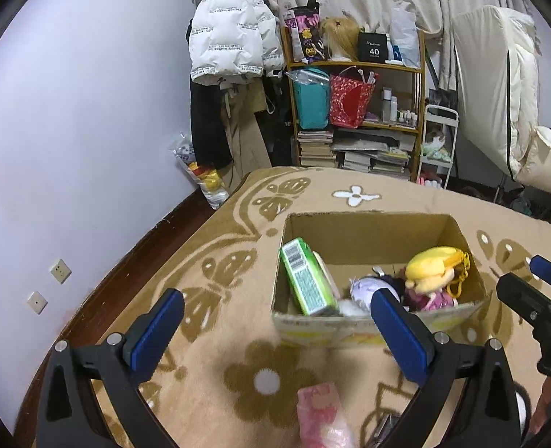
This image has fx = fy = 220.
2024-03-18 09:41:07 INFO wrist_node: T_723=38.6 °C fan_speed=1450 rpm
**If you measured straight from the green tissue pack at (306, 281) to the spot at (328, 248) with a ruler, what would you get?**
5.6 inches

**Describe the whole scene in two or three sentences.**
An open bin holding a green and white pack and several soft, colourful items sits on a surface covered with a brown and beige floral cloth. Behind it are a shelf filled with bags and other belongings, and a white puffy jacket hanging beside it. Dark gripper parts show at the lower left and right, and a pink item lies on the cloth in front of the bin.

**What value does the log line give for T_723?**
38.6 °C

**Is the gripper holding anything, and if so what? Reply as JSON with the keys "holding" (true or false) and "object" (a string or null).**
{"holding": false, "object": null}

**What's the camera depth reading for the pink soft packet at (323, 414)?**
6.8 inches

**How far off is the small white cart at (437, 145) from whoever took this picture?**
35.5 inches

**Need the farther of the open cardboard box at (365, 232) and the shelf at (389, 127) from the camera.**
The shelf

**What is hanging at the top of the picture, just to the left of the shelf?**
It is a white puffy jacket.

